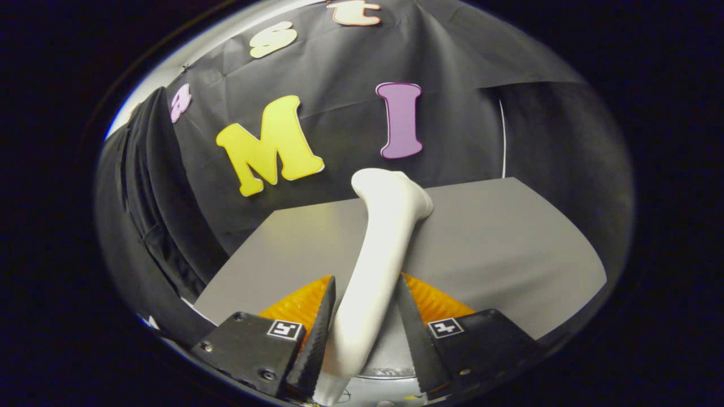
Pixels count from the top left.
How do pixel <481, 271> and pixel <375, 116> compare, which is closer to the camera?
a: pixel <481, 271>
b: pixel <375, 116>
a
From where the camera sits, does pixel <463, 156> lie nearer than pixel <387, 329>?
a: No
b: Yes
a
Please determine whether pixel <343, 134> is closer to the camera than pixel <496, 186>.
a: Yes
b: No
b
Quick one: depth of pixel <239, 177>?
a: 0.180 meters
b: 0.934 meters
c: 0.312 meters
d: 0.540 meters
d
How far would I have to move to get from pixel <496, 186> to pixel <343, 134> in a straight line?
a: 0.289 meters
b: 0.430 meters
b
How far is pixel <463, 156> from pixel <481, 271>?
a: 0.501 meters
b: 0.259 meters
a
